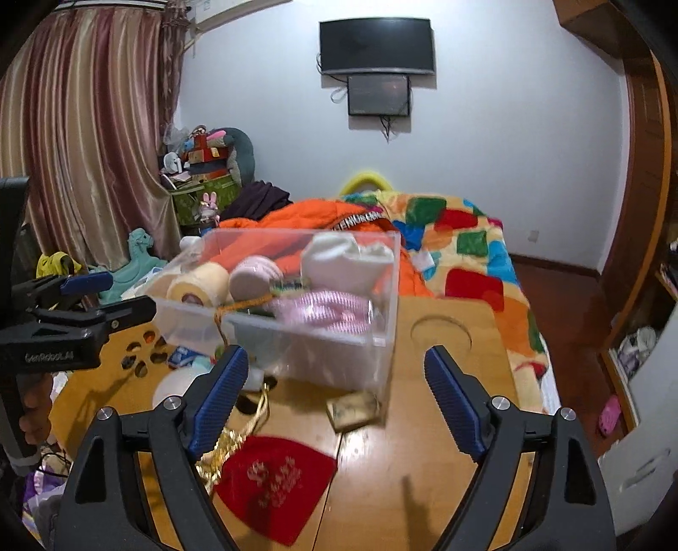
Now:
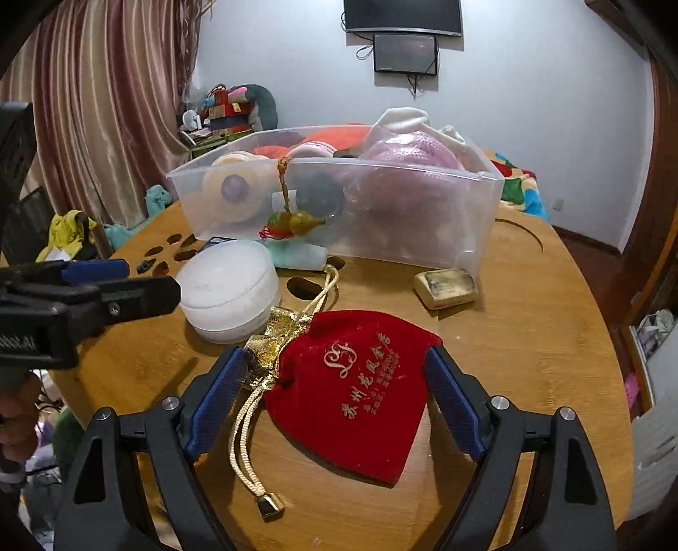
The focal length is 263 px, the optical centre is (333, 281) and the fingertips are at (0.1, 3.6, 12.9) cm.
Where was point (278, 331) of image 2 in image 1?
[222, 445]
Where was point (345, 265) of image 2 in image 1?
[277, 385]
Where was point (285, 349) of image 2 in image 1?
[225, 462]
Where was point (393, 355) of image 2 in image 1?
[295, 471]
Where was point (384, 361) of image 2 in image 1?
[288, 475]
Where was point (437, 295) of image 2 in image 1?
[339, 421]
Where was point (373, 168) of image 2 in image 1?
[285, 333]
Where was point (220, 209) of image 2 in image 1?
[182, 316]
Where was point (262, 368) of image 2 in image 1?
[212, 469]
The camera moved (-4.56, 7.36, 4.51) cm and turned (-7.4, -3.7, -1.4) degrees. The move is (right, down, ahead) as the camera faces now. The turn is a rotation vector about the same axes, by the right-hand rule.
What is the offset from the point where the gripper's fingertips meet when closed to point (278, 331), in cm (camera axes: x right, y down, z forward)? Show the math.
Same point in image 1: (222, 445)
Lens distortion: too large to triangulate
Depth by eye ≈ 13.1 cm
Right of the camera = (x - centre x) · depth / focal length = (278 - 333) · 13.1 / 263 = -2.7 cm
Down from the camera = (y - centre y) · depth / focal length = (331 - 281) · 13.1 / 263 = 2.5 cm
Offset = (right, down, depth) - fingertips = (-2.7, 2.5, 13.1) - (0.1, 3.6, 12.9) = (-2.8, -1.1, 0.2) cm
Between the fingers? maybe
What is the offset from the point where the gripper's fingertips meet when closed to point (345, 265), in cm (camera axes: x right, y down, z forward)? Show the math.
Same point in image 1: (277, 385)
Lens distortion: too large to triangulate
Depth by eye ≈ 18.3 cm
Right of the camera = (x - centre x) · depth / focal length = (345 - 333) · 18.3 / 263 = 0.8 cm
Down from the camera = (y - centre y) · depth / focal length = (265 - 281) · 18.3 / 263 = -1.1 cm
Offset = (right, down, depth) - fingertips = (0.8, -1.1, 18.3) - (0.1, 3.6, 12.9) = (0.7, -4.7, 5.4) cm
Between the fingers? no
